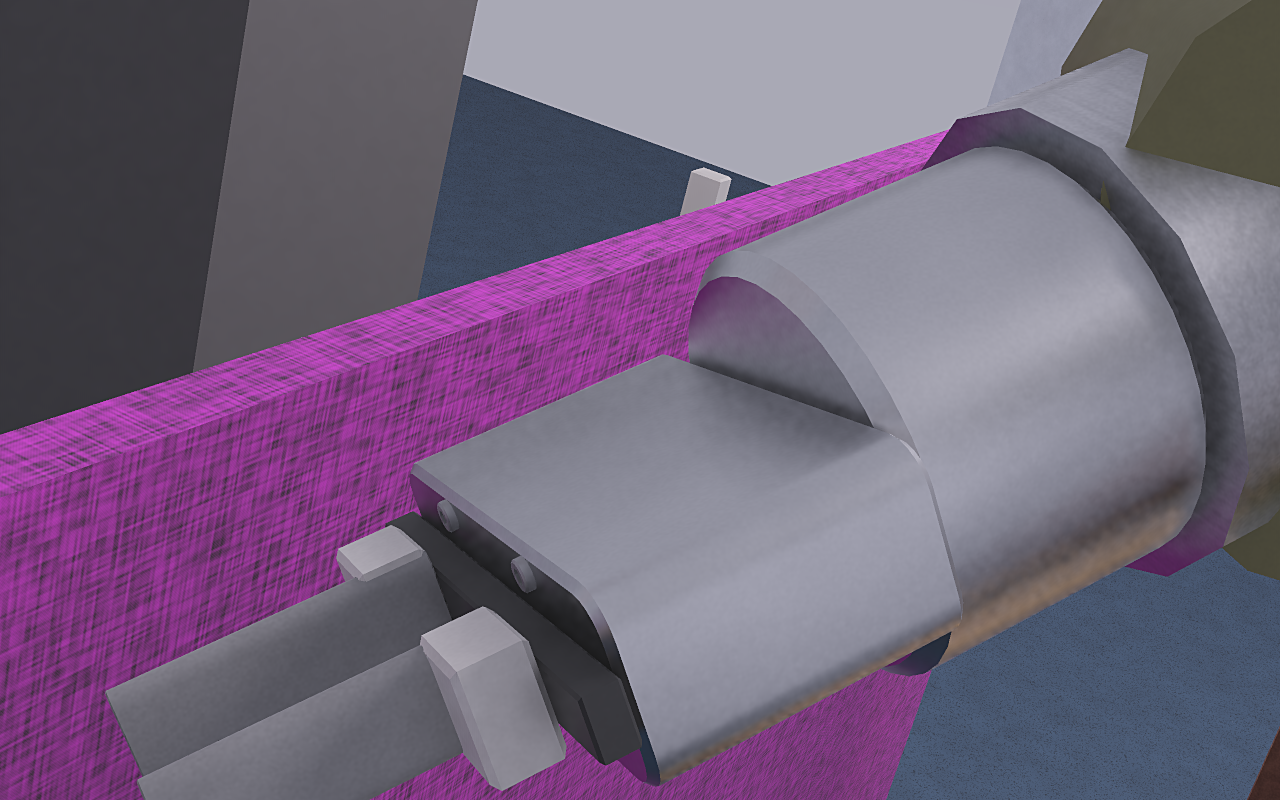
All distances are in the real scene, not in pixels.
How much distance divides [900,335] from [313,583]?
0.836 ft

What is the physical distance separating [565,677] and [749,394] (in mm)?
64

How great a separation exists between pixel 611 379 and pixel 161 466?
132 mm

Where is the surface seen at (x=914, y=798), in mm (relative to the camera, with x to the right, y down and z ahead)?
(383, 556, 2364)

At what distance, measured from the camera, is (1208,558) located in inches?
135.43

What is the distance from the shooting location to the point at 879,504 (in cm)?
21.8

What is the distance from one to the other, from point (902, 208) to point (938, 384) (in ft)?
0.110

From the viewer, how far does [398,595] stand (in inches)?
10.02

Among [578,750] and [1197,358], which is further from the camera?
[578,750]

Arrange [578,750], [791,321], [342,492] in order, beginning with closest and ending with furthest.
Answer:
1. [791,321]
2. [342,492]
3. [578,750]

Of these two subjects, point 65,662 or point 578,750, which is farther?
point 578,750

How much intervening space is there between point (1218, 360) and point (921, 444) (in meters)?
0.049

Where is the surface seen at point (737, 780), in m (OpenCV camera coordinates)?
(0.056, 0.220, 0.981)

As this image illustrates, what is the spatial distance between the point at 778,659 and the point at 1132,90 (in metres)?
0.109

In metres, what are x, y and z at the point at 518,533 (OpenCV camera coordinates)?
(-0.017, 0.018, 0.232)

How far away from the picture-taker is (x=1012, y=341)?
0.236 metres

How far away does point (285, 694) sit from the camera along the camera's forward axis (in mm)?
250

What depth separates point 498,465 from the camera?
0.262 meters

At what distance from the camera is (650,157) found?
5.441 m

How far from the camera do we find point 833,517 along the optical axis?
0.710 feet

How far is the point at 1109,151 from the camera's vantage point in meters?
0.248

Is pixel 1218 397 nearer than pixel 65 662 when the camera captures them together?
Yes

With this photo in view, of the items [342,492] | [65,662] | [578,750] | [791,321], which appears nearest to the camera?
[791,321]
